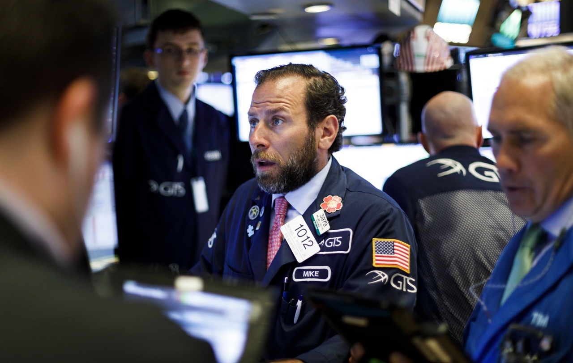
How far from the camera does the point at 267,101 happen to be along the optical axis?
6.72 ft

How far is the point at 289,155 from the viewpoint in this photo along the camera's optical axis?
2.02 m

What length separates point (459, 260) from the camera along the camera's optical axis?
7.08ft

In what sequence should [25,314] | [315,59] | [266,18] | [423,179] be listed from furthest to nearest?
[266,18], [315,59], [423,179], [25,314]

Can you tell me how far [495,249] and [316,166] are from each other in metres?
0.79

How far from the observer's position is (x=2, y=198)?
1.90 feet

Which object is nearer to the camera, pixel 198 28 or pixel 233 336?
pixel 233 336

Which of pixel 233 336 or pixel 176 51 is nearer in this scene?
pixel 233 336

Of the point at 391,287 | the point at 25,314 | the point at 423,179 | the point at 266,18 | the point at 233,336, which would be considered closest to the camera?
the point at 25,314

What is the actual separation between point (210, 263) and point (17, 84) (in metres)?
1.60

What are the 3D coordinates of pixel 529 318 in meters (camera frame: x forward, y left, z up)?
(1.12, -0.50, -0.28)

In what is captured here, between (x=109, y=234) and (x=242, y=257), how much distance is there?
1.36 meters

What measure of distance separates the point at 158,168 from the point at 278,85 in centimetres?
126

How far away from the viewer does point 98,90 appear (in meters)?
0.65

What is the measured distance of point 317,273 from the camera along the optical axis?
1.79 meters

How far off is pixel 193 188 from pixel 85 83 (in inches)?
97.9

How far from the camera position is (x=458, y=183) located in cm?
228

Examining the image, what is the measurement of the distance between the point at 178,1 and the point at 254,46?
77cm

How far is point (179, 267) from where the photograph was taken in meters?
3.06

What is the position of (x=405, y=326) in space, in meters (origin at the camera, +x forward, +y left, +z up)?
(0.87, -0.19, -0.23)

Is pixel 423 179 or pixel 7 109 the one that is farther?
pixel 423 179

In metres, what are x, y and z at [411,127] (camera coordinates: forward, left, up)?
(3.45, -0.79, 0.34)

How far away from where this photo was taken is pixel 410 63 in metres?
3.21
